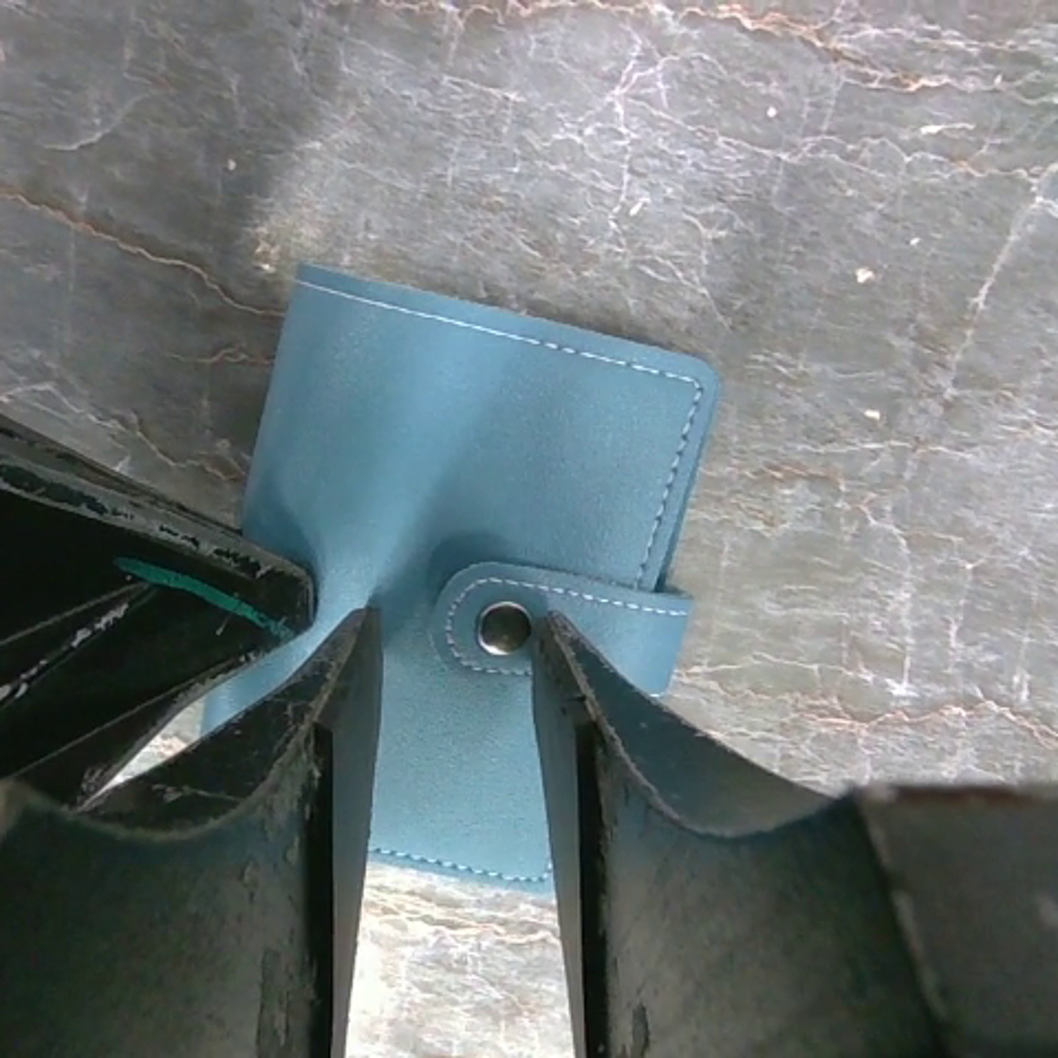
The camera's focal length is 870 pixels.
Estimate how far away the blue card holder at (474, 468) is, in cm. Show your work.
True span ≈ 9.9 cm
Opposite edges: (396, 860), (522, 319)
Apparent span = √((522 − 396)² + (860 − 319)²) = 555 px
Depth = focal length × true span ÷ apparent span = 870 × 9.9 ÷ 555 = 15.5 cm
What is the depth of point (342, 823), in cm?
11.4
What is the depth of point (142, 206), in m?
0.153
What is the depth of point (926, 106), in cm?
15.3
